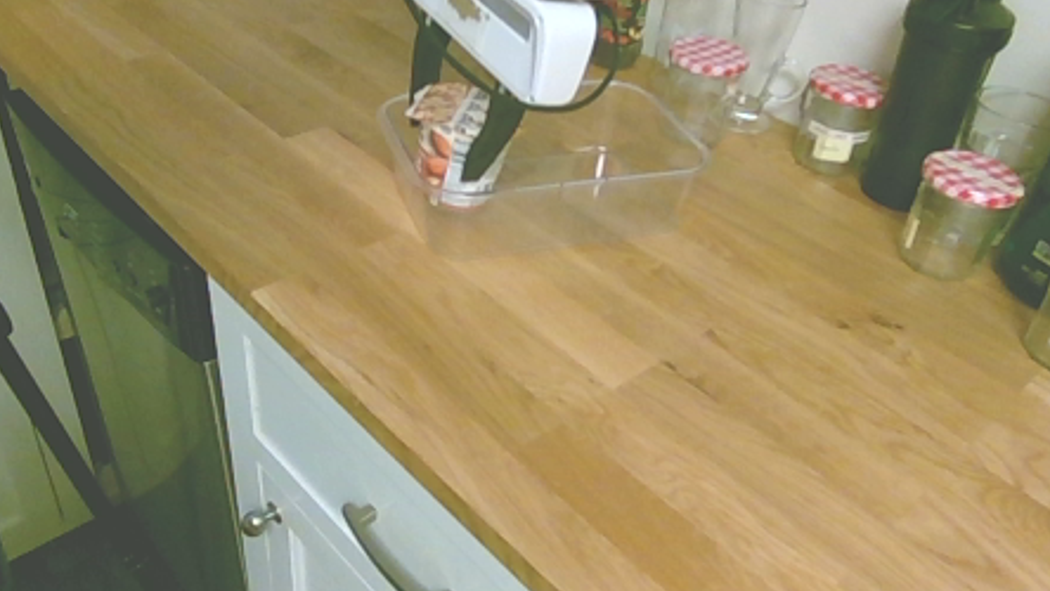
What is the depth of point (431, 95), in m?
0.780
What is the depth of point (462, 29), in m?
0.703
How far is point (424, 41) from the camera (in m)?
0.756
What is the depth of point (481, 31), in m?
0.686
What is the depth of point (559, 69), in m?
0.641
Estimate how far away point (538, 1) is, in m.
0.621
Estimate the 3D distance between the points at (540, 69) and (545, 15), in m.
0.036
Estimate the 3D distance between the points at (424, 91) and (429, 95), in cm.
0.8
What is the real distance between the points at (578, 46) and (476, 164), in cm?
13.4
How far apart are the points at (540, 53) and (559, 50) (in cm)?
1.3
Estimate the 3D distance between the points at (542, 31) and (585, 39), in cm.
3.4
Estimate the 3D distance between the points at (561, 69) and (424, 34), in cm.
16.3
